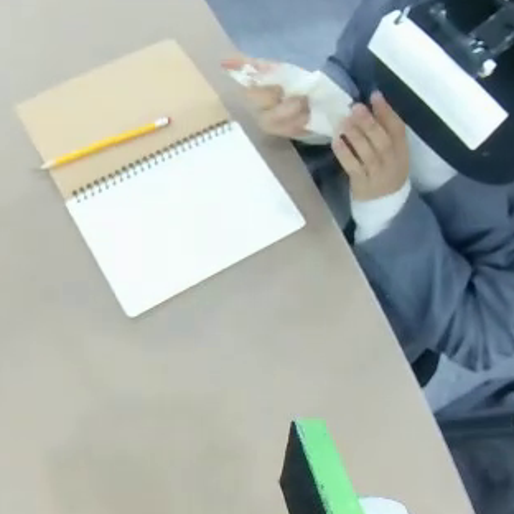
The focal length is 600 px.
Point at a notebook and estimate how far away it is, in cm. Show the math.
Location: (173, 206)
Edge pixels: (71, 214), (238, 124)
Size in pixels = sqrt((238 - 71)^2 + (214 - 124)^2) = 190 px
Actual size ≈ 20.7 cm
Depth = focal length * actual size / size in pixels = 600 * 20.7 / 190 = 65.4 cm
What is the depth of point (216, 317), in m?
0.576
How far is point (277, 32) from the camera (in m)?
1.763
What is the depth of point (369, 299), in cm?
59.0
